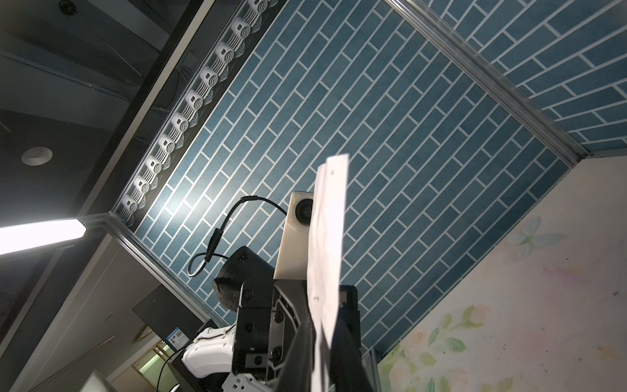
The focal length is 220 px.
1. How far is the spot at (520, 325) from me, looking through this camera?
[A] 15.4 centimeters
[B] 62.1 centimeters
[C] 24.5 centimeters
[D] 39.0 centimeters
D
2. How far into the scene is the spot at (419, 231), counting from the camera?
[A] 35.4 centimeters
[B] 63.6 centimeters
B
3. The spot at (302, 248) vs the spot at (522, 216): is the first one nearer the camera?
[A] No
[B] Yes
B
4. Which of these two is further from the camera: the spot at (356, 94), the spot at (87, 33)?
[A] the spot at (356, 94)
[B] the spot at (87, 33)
B
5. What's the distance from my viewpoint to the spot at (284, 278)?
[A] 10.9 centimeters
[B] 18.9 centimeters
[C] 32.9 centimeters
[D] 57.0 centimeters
B
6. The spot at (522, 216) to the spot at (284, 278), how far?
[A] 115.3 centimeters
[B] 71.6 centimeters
B
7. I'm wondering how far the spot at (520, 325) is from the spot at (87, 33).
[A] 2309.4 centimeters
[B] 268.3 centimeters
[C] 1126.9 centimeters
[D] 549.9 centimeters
B
